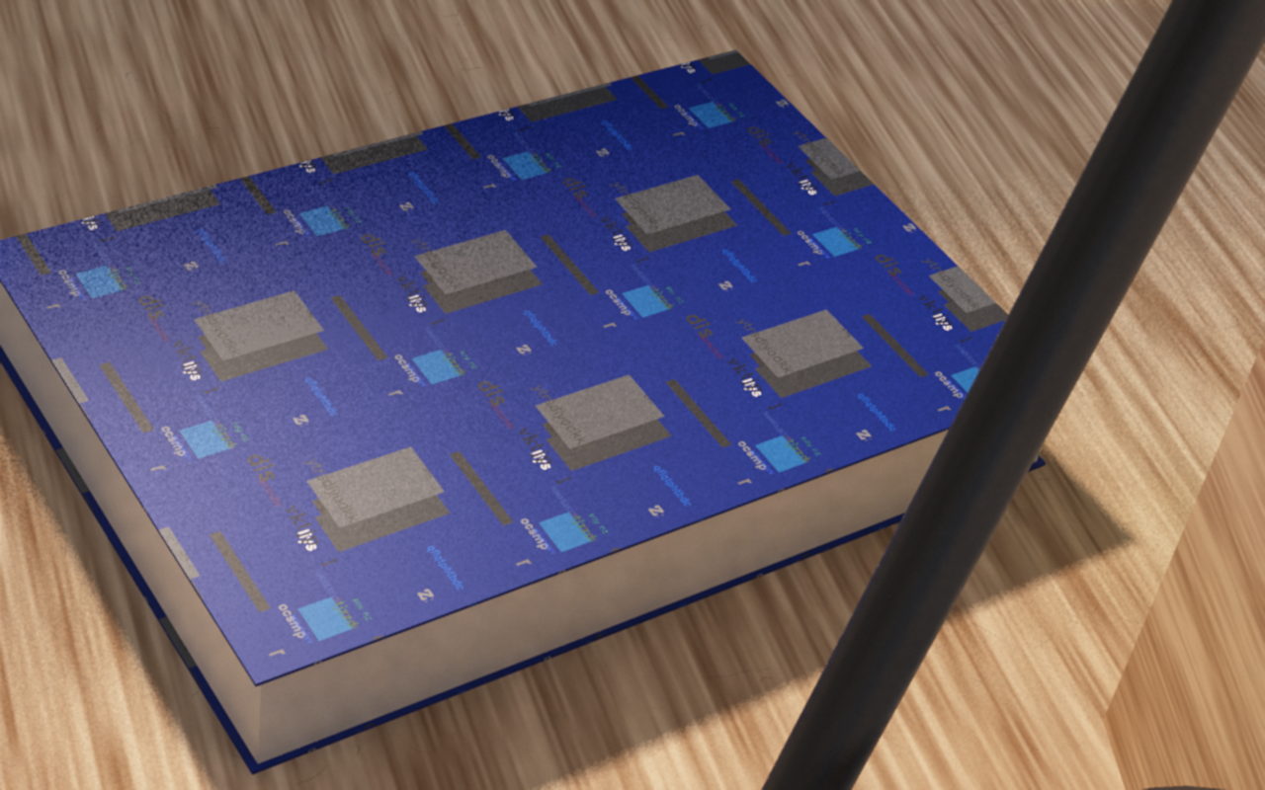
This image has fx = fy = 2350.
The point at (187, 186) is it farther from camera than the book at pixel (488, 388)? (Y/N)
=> Y.
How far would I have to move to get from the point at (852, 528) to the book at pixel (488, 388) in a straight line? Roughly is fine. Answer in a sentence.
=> Measured point to point, the point at (852, 528) and the book at pixel (488, 388) are 0.10 metres apart.
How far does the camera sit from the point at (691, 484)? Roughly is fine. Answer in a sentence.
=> In camera coordinates, the point at (691, 484) has a depth of 0.54 metres.
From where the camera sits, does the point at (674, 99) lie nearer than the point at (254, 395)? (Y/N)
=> N.
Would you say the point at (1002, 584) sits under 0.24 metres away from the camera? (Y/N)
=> N.
